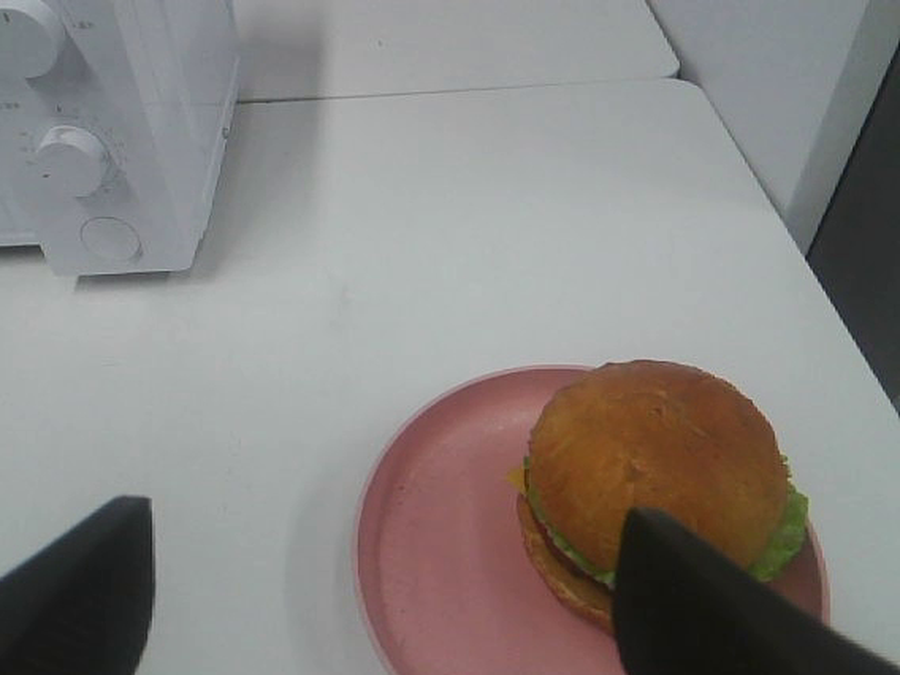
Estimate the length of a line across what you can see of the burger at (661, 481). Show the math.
True size ≈ 11.4 cm
Edges: (522, 524), (777, 446)
Size in the image = √((777 − 522)² + (524 − 446)²) = 267 px
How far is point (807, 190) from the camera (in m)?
0.540
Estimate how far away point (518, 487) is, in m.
0.372
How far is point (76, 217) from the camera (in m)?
0.494
